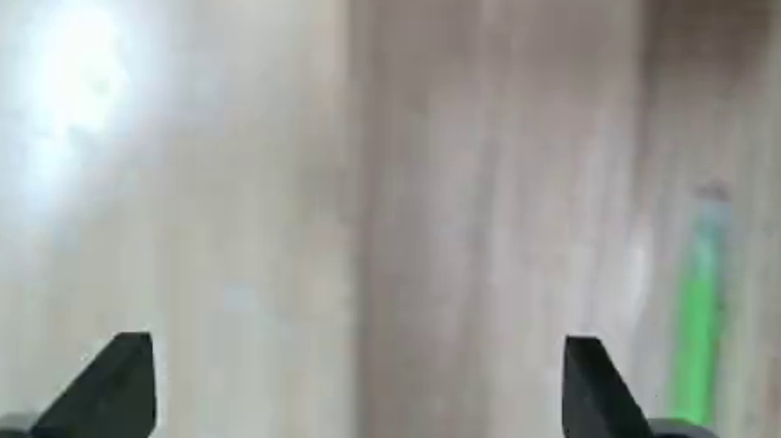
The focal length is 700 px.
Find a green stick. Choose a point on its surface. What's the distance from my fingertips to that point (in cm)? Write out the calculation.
Where the fingertips would meet: at (363, 345), depth ≈ 15.6 cm
Green stick: at (697, 306), depth ≈ 32.3 cm
Forward = object depth - fingertip depth = 32.3 - 15.6 = 16.7 cm
Right of the fingertips ≈ 14.7 cm
Down from the fingertips ≈ 3.6 cm
Straight-line distance = √(forward² + right² + down²) = √(16.7² + 14.7² + 3.6²) = 22.5 cm
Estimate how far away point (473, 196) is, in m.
0.323
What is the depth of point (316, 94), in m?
0.192
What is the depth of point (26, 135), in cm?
19.7
